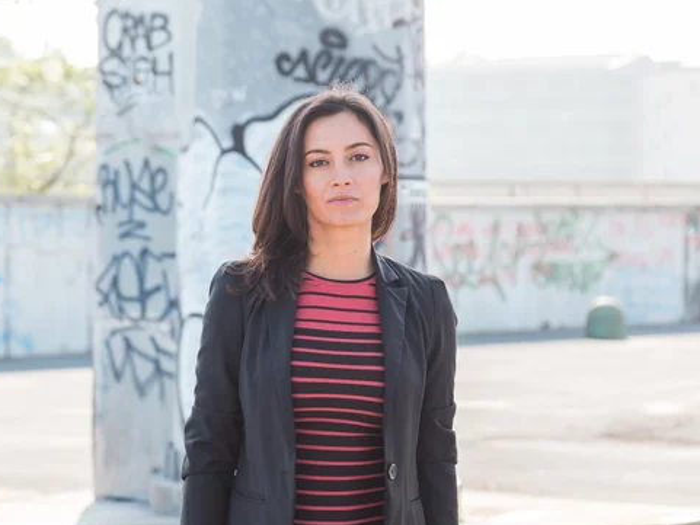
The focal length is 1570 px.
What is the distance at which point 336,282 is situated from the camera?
3457 mm

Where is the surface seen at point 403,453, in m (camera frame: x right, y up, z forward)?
(0.11, -0.40, 3.34)

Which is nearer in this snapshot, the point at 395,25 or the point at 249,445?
the point at 249,445

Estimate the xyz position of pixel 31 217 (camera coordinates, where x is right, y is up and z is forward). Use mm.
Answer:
(-4151, 588, 20418)

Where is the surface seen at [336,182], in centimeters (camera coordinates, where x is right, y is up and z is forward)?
(-3, 17, 341)

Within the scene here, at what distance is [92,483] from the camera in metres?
9.99

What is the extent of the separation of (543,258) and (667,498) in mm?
16764

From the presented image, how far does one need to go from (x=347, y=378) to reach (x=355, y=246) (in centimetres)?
33

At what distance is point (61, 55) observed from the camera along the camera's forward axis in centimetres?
3435

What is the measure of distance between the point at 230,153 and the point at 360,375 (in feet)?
15.6

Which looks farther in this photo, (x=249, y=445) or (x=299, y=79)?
(x=299, y=79)

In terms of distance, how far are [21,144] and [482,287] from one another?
14.0 m

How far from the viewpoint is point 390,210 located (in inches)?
143

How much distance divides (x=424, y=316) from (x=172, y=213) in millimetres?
5749

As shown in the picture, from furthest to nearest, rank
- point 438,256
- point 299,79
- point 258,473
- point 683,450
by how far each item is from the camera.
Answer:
1. point 438,256
2. point 683,450
3. point 299,79
4. point 258,473

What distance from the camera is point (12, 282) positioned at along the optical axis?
20.4 m

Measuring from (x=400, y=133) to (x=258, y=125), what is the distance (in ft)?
2.89

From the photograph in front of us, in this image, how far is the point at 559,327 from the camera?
2670 cm

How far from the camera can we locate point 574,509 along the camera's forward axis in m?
9.13

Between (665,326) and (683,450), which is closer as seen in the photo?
(683,450)

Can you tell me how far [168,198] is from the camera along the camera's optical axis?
9101 mm

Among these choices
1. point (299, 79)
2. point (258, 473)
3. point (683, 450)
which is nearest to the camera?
point (258, 473)

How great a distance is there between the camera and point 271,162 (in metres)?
3.47
